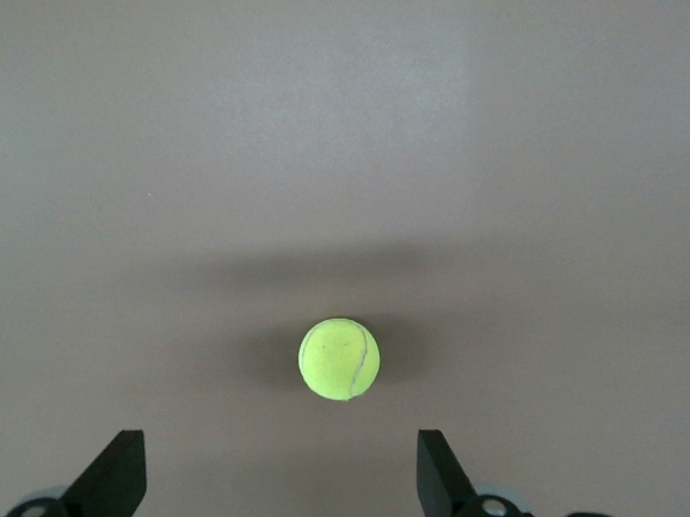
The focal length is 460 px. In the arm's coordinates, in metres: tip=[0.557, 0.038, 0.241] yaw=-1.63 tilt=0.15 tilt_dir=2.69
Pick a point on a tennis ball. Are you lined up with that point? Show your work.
Tennis ball: pixel (338, 359)
Spot straight below the gripper: (315, 273)
Gap right in the picture ≈ 0.020 m
Gap up in the picture ≈ -0.055 m
Picture right, in the arm's axes = (cos(yaw), sin(yaw)) = (cos(-1.63), sin(-1.63)) = (-0.059, -0.998)
Picture up, in the arm's axes = (-sin(yaw), cos(yaw)) = (0.998, -0.059)
Move = gap right × picture right + gap up × picture up = 0.020 × (-0.059, -0.998) + (-0.055) × (0.998, -0.059) = (-0.056, -0.017) m
Target = tip + move = (0.557, 0.038) + (-0.056, -0.017) = (0.501, 0.021) m
Distance to move = √((-0.056)² + (-0.017)²) = 0.059 m
Lined up (within 0.02 m)? 0.059 ≥ 0.02, so no
